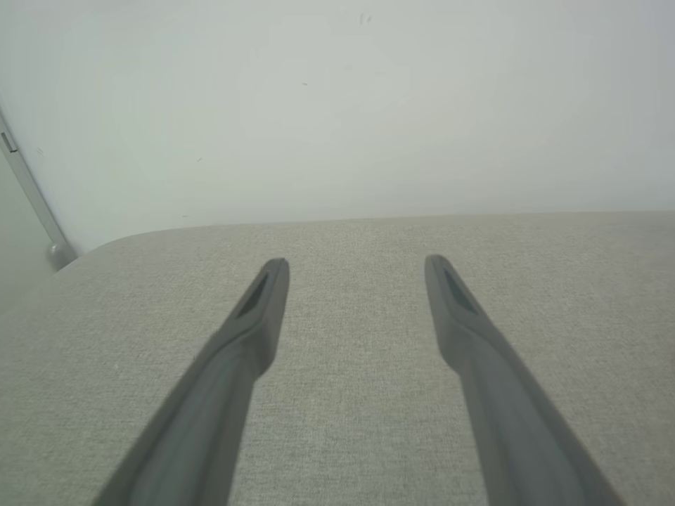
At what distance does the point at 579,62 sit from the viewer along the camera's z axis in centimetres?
49.8

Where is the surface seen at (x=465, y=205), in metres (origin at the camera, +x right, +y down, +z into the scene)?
(0.246, -0.093, 0.643)

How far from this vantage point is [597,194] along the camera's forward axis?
607 millimetres

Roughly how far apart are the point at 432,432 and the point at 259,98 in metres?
0.555

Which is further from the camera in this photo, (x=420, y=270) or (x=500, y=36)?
(x=500, y=36)

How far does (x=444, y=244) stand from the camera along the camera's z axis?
0.382 meters

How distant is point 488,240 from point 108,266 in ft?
1.455

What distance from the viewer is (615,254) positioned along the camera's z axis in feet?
1.082

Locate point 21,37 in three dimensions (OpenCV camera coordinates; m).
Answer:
(-0.509, -0.346, 0.559)

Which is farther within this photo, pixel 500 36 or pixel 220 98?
pixel 220 98

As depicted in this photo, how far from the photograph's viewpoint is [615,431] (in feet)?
0.612

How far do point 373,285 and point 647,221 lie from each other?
1.194 feet

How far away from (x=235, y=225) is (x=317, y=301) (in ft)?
0.768

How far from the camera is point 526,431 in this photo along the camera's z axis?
0.054 meters

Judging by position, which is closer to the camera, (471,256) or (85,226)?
(471,256)

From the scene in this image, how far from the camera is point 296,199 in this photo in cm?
66.9

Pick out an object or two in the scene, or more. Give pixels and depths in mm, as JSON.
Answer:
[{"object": "slim grey strip", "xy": [3, 141], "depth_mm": 630}]

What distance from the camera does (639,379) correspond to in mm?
209
